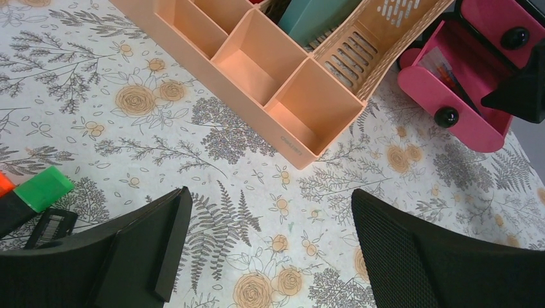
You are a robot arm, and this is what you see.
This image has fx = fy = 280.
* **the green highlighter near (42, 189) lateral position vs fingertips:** Left 7.4 in
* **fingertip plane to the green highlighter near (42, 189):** 1.6 in
